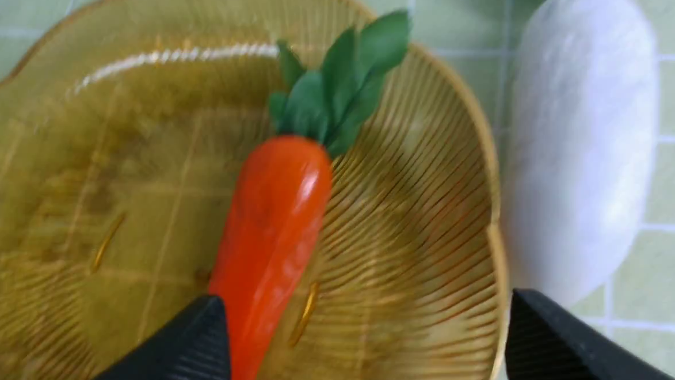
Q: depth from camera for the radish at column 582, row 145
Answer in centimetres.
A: Its depth is about 18.1 cm.
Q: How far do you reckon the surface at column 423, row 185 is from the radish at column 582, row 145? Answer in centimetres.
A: That's roughly 6.2 cm.
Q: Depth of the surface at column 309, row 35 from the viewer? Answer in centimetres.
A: Estimated at 22.4 cm.
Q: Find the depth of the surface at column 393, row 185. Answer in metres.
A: Roughly 0.226 m from the viewpoint.
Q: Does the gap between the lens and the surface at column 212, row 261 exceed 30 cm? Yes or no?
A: no
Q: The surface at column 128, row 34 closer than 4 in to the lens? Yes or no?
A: no
